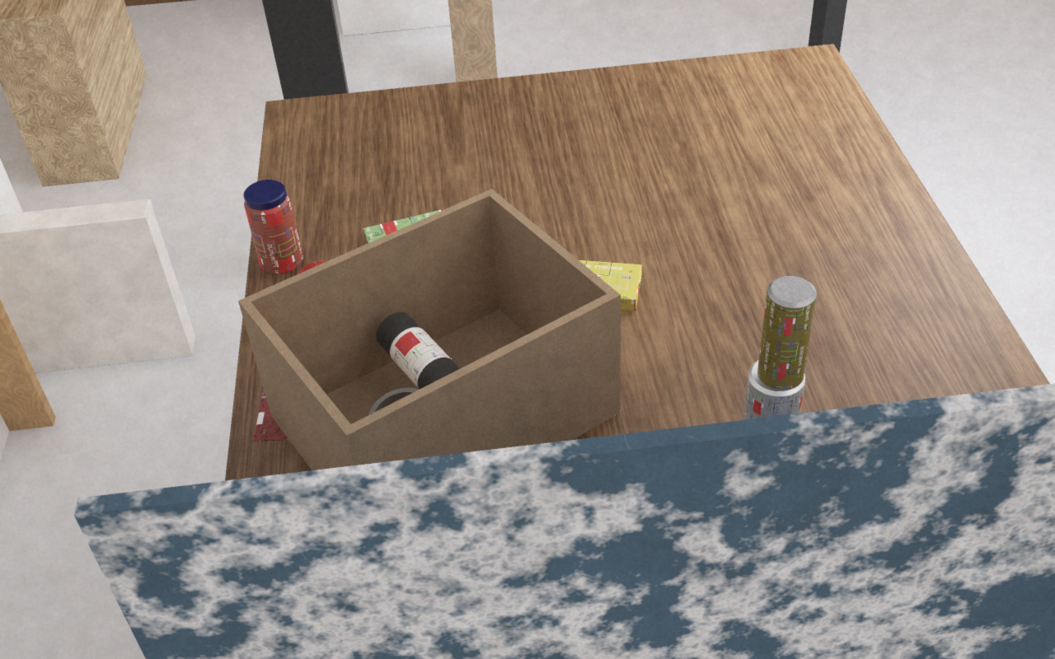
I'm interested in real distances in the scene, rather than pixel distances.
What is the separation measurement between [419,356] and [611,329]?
267 mm

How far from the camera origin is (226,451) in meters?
2.85

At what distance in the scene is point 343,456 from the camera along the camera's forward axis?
1383 millimetres

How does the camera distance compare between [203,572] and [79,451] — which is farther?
[79,451]

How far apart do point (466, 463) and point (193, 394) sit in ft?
6.98

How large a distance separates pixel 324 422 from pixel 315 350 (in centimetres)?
25.2

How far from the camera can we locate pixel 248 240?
11.436 ft

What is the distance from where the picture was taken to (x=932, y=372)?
65.30 inches

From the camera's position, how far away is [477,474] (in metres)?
1.04

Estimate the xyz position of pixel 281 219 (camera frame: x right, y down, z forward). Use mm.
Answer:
(-390, -175, 1829)

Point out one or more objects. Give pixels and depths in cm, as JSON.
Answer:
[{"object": "can", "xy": [785, 332], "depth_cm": 126.1}]

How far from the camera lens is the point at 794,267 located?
184.8 cm

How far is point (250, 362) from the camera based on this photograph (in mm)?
1746

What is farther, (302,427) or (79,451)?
(79,451)

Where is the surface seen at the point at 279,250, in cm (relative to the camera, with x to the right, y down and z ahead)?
(-40.0, -12.7, 186.2)

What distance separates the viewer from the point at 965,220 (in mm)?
3385

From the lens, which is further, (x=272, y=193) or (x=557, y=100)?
(x=557, y=100)

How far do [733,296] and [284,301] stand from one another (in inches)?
27.49
